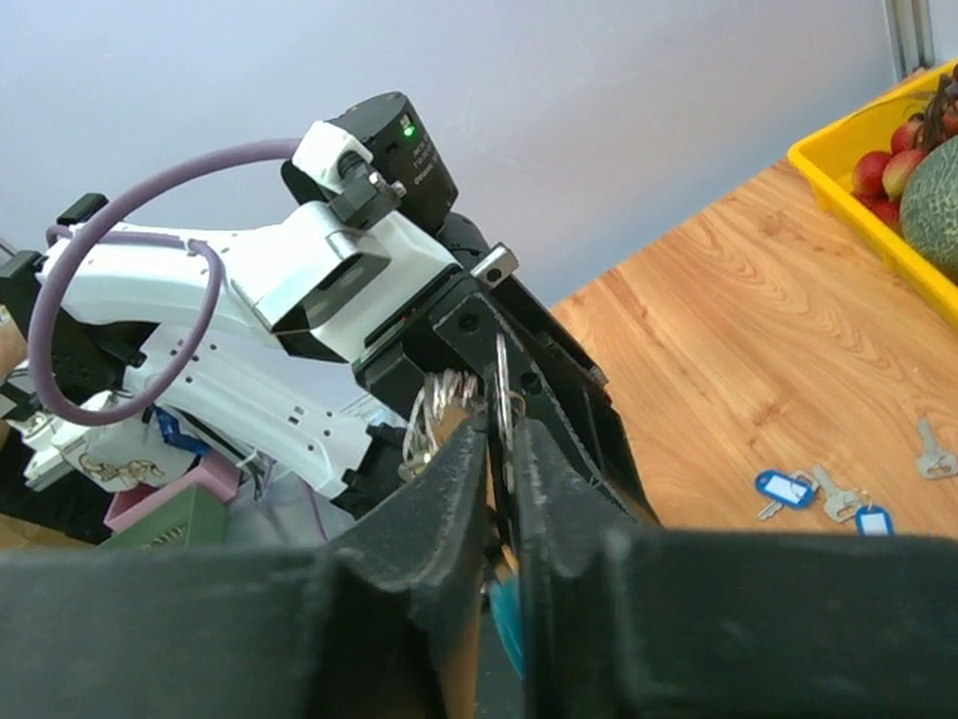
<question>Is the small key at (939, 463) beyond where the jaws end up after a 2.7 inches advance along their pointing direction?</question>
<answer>Yep</answer>
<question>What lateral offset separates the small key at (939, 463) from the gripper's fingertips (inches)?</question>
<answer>Right by 12.5 inches</answer>
